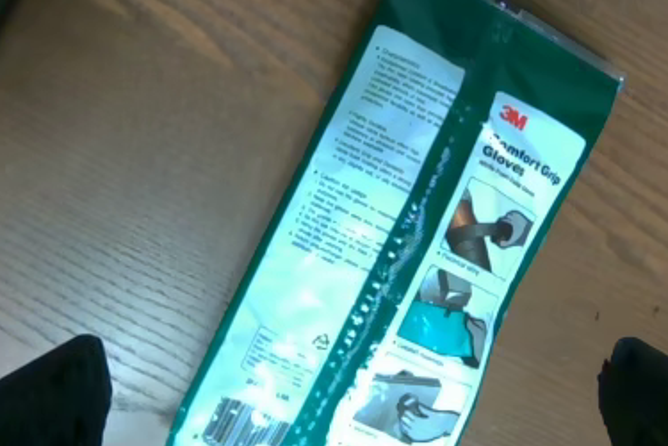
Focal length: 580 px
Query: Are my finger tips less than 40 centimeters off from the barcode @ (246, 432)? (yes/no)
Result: Yes
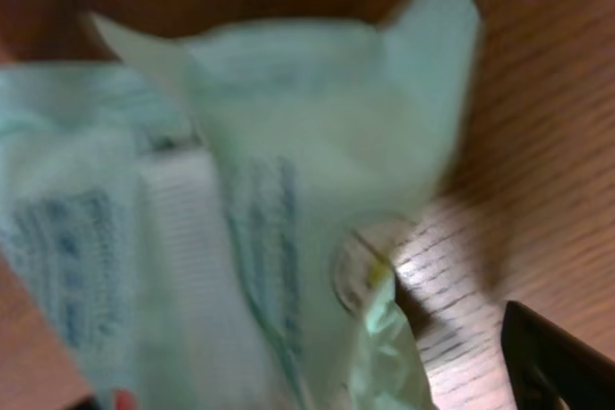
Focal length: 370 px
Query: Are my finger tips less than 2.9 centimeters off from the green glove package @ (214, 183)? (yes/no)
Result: No
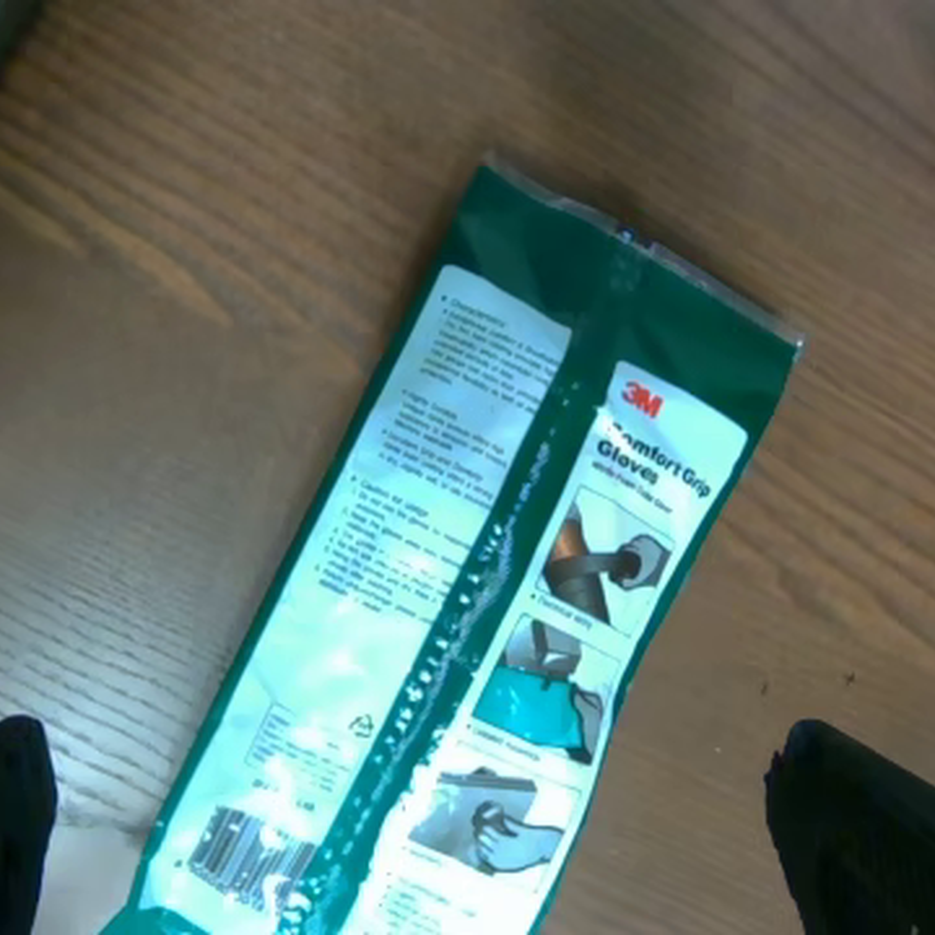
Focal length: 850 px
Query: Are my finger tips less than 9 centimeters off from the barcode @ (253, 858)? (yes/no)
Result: No
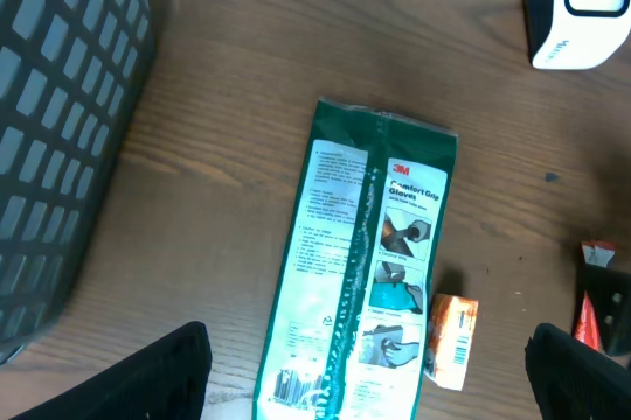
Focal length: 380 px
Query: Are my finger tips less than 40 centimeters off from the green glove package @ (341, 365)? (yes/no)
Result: Yes
